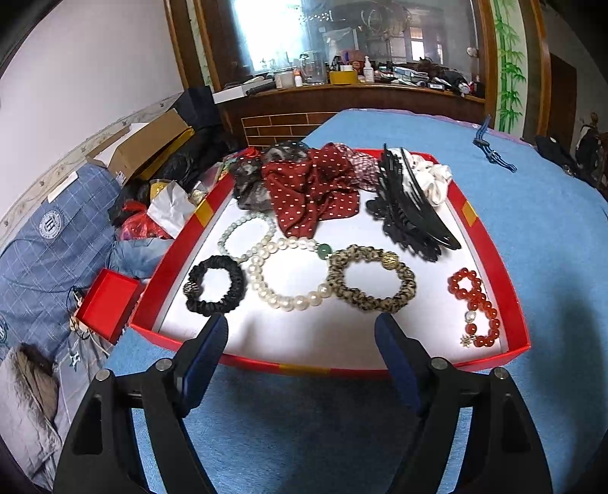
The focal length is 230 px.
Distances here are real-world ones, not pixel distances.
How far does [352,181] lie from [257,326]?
0.170 meters

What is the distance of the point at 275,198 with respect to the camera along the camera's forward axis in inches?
7.43

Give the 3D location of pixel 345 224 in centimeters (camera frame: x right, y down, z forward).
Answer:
(4.0, -2.8, 21.0)

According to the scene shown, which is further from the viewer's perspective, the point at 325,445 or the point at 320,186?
the point at 320,186

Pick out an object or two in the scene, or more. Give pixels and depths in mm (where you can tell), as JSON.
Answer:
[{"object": "red dotted scrunchie", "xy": [312, 190], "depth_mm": 199}, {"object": "cardboard box", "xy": [148, 148], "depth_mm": 690}, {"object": "leopard scrunchie", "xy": [365, 300], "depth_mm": 144}, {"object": "red tray", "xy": [179, 243], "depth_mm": 191}, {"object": "small red box", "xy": [106, 300], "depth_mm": 598}, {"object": "red bead bracelet", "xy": [479, 300]}]

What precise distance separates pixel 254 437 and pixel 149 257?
2.435 feet

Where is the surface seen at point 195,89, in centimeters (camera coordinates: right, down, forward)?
(-58.0, -89.4, 93.5)

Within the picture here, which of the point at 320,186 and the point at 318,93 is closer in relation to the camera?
the point at 320,186

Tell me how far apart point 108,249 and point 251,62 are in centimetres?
117.1

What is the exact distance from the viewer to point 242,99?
915 mm

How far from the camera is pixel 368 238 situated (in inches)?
7.62

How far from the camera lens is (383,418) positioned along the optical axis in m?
0.101

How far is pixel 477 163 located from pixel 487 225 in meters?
0.195

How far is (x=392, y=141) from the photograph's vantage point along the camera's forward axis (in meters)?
0.385

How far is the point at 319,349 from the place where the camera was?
0.135 m

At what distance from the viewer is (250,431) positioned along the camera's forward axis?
0.104 metres

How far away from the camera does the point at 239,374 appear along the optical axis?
0.132 metres

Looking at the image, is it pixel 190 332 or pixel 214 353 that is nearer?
pixel 214 353
